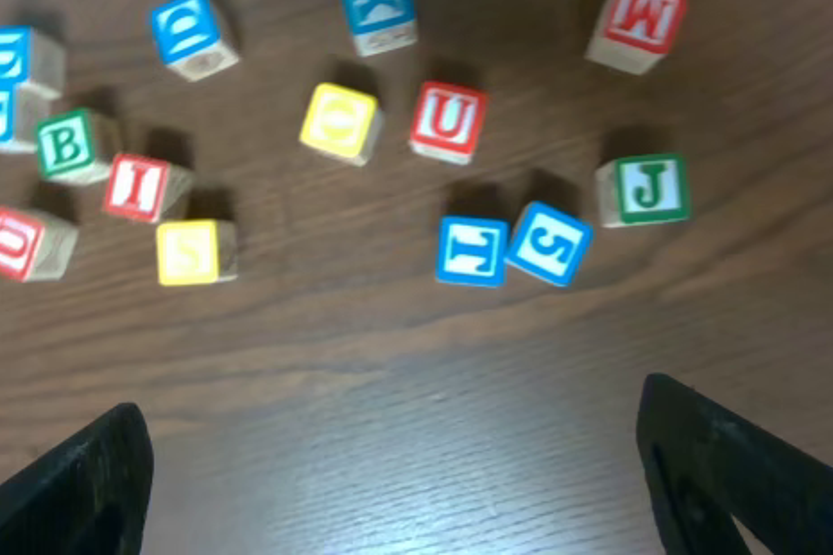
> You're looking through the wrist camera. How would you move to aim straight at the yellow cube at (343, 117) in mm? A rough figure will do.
Left: 17 millimeters / up: 5 millimeters.
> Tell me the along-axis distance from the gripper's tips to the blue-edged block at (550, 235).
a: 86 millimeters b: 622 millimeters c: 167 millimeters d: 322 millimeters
c
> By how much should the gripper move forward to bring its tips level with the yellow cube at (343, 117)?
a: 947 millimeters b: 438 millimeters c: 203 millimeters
c
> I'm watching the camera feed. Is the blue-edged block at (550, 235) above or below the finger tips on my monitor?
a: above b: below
a
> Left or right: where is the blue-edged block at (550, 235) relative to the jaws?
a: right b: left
a
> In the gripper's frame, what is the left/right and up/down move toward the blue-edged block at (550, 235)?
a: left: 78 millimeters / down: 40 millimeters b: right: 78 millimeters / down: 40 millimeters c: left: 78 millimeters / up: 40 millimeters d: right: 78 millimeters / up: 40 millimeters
b
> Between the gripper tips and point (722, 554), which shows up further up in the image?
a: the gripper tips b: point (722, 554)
a
